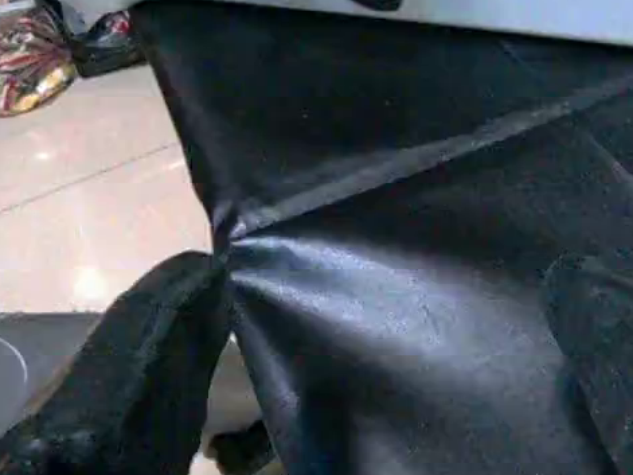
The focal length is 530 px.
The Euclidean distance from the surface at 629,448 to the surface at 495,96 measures 0.143 metres.
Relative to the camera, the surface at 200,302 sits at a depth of 0.087 metres.
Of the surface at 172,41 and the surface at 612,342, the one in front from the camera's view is the surface at 612,342.
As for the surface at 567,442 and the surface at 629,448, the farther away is the surface at 567,442.
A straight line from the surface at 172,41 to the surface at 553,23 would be 0.158 metres long.
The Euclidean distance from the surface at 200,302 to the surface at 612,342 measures 0.065 metres.
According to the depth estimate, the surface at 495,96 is 0.192 metres from the camera.
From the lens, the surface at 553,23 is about 0.198 metres away.
